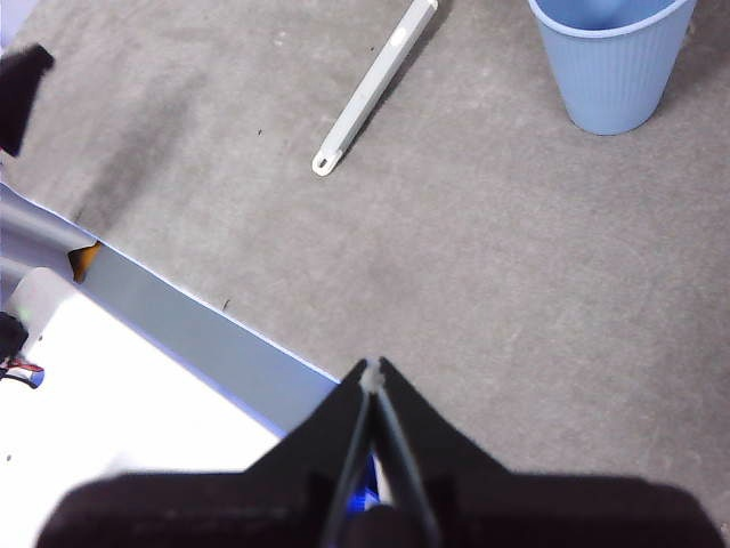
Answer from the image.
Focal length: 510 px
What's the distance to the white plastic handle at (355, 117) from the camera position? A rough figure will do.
It's roughly 40cm from the lens.

